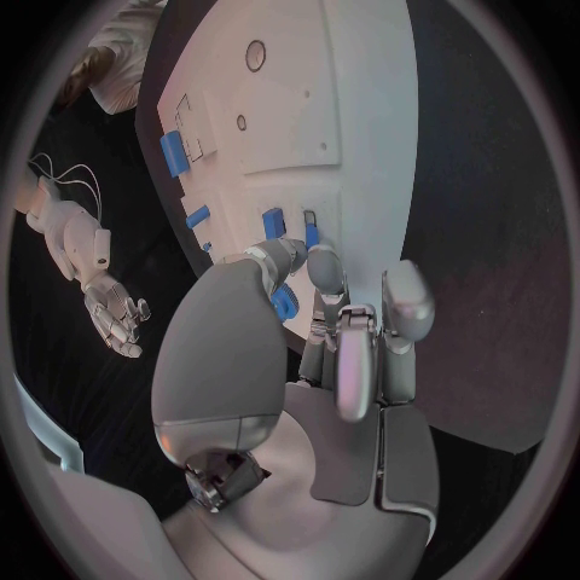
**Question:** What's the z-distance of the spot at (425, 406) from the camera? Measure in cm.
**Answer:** ~18.7 cm

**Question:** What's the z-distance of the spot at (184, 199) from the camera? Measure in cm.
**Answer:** ~27.1 cm

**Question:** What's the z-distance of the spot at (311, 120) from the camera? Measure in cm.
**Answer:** ~8.7 cm

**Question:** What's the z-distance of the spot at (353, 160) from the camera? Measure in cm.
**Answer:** ~9.3 cm

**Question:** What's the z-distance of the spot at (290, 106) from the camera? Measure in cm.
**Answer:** ~8.8 cm

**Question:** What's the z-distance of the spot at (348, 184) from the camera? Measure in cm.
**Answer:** ~10.5 cm

